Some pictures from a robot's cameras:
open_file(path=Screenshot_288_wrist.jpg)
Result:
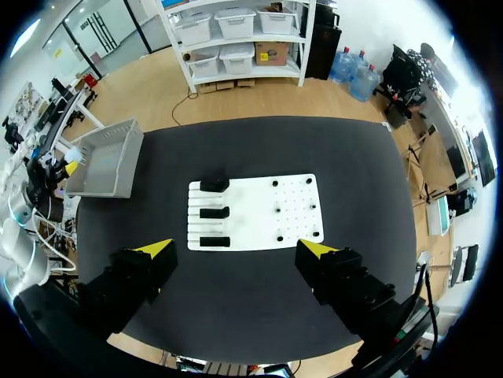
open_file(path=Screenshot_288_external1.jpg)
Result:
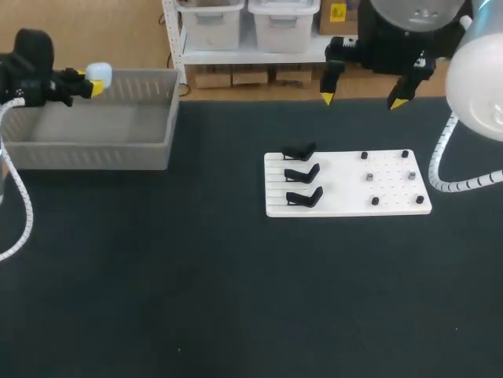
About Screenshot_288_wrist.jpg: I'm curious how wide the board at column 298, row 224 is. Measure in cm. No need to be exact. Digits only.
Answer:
16
